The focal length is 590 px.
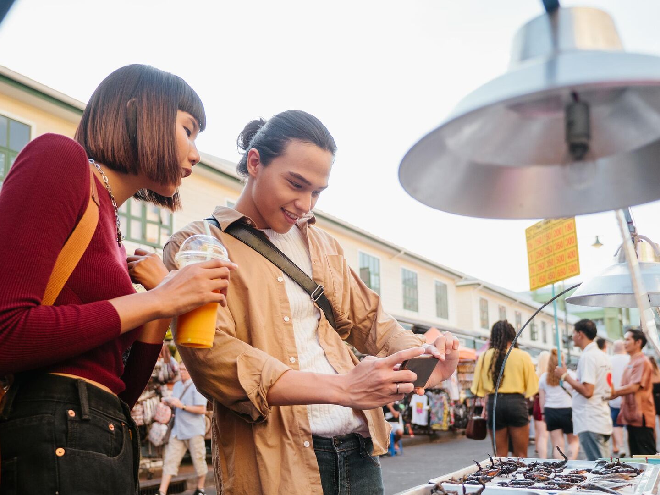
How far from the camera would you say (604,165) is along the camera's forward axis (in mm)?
1213

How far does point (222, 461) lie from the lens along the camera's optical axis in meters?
2.22

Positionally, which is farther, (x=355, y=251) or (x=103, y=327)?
(x=355, y=251)

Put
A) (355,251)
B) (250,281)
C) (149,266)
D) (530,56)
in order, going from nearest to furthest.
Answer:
1. (530,56)
2. (149,266)
3. (250,281)
4. (355,251)

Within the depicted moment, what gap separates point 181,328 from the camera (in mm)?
1727

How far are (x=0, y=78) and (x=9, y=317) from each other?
11452 millimetres

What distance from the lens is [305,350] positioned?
2362 mm

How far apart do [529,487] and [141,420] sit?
27.6ft

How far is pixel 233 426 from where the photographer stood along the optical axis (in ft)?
7.23

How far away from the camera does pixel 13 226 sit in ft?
4.49

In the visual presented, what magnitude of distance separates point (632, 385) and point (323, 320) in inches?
320

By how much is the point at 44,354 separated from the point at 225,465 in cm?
103

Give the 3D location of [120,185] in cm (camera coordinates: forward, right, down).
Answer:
(184, -63, -19)

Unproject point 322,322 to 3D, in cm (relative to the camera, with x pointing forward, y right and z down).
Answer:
(246, -3, 31)

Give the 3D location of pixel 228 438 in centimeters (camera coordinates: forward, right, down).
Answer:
(221, -37, 70)

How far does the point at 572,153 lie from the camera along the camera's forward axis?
120 centimetres

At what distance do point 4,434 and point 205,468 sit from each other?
27.7 ft

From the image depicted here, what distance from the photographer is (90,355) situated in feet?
5.10

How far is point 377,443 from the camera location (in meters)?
2.31

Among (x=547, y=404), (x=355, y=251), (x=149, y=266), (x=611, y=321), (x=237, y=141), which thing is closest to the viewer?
(x=149, y=266)

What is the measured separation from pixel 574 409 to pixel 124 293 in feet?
28.0

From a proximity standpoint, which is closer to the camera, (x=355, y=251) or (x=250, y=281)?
(x=250, y=281)

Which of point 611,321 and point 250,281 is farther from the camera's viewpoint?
point 611,321
